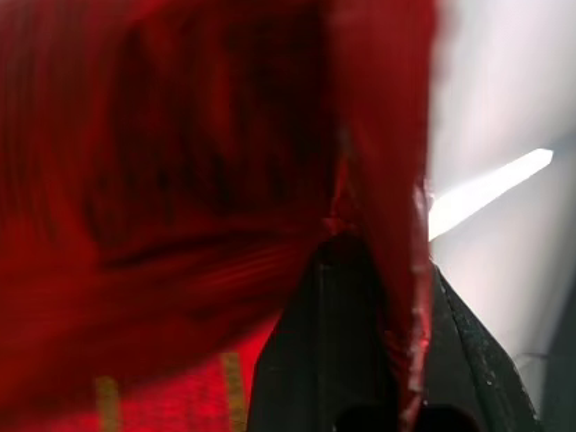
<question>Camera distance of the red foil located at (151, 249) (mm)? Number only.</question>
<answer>100</answer>
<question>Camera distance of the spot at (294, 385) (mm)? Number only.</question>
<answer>65</answer>
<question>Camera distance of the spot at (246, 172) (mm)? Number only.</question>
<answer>102</answer>
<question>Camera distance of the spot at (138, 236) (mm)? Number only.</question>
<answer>100</answer>
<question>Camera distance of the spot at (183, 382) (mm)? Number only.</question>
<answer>101</answer>
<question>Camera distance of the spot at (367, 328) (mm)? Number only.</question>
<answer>70</answer>
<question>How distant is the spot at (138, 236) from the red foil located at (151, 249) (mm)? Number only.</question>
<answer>3</answer>
